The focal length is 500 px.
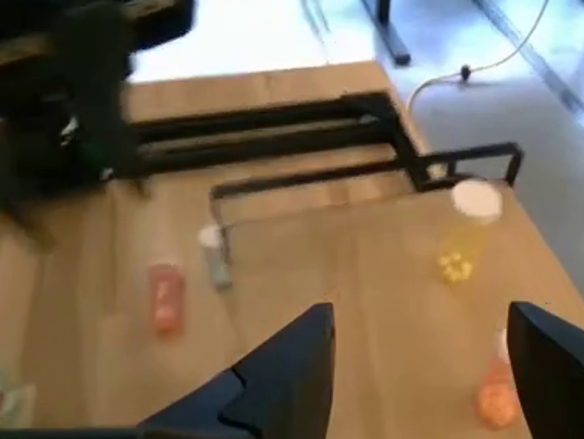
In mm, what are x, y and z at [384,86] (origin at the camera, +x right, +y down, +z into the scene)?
(128, -182, 679)

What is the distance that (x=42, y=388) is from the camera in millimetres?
414

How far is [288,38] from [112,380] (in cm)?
229.4

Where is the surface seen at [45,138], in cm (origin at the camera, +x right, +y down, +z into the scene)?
(-22.9, -7.6, 52.6)

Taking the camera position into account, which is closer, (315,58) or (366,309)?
(366,309)

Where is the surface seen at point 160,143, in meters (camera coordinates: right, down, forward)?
(-0.143, -0.084, 0.598)

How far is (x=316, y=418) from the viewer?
0.09m

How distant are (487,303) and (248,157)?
0.37 meters

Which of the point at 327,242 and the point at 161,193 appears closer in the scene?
the point at 327,242

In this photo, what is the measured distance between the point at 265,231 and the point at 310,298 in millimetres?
58

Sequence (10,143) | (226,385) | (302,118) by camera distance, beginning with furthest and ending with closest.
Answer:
(302,118)
(10,143)
(226,385)

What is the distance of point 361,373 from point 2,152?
1.465 feet

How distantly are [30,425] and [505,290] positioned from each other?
351mm

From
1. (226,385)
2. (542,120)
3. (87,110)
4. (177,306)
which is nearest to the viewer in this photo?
(226,385)

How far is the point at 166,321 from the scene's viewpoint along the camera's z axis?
1.444 ft

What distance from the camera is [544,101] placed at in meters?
2.12

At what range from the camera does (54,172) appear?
0.55 m

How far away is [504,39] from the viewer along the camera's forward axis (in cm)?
248.1

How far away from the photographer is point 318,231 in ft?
1.04

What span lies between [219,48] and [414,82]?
35.76 inches

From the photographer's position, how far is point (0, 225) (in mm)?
532

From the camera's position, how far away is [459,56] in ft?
7.76

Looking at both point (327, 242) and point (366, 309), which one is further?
point (327, 242)
